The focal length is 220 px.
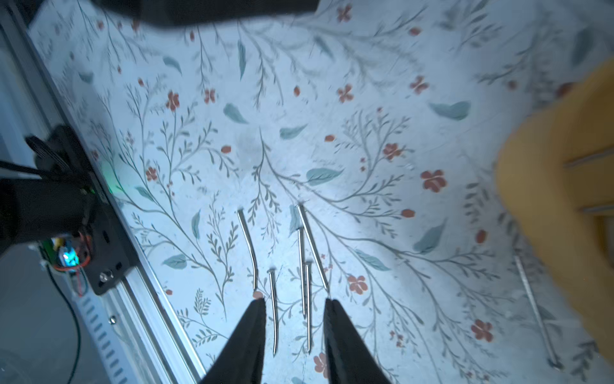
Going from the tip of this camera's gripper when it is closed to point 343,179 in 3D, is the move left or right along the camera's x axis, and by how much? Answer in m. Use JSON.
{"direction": "right", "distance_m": 0.037}

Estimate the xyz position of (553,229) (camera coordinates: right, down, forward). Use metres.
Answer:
(0.167, 0.026, 0.140)

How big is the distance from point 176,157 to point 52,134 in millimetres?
182

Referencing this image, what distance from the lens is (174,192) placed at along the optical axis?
22.7 centimetres

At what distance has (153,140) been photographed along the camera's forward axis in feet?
0.768

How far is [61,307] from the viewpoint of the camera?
26.4 centimetres

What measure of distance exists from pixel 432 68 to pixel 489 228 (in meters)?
0.116

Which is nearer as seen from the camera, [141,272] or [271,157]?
[271,157]

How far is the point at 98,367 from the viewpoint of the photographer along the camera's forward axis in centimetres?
25.8

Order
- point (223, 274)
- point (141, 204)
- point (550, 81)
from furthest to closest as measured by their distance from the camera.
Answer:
point (141, 204), point (223, 274), point (550, 81)

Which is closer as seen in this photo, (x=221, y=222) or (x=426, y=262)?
(x=426, y=262)

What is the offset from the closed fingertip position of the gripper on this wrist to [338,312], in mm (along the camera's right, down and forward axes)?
(15, -6, -13)

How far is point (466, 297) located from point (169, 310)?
273 millimetres

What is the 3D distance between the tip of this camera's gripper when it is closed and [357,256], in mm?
94

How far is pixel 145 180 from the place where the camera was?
0.238 metres

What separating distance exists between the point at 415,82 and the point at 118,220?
0.326 meters

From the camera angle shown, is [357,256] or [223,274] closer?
[357,256]

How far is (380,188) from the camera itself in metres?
0.172

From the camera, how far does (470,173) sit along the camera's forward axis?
154 mm

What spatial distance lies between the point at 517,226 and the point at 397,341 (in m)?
0.116

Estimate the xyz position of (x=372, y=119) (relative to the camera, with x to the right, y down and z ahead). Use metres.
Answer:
(0.060, -0.051, 0.173)

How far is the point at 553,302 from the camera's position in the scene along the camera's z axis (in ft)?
0.465

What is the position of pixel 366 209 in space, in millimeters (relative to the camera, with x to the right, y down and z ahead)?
(55, 16, 175)

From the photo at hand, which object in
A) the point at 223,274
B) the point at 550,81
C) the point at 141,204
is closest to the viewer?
the point at 550,81

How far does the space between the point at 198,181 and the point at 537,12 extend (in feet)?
0.956

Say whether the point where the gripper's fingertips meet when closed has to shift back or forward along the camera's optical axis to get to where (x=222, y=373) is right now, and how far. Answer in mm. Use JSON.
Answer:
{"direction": "back", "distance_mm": 37}

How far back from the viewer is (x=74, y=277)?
0.260 m
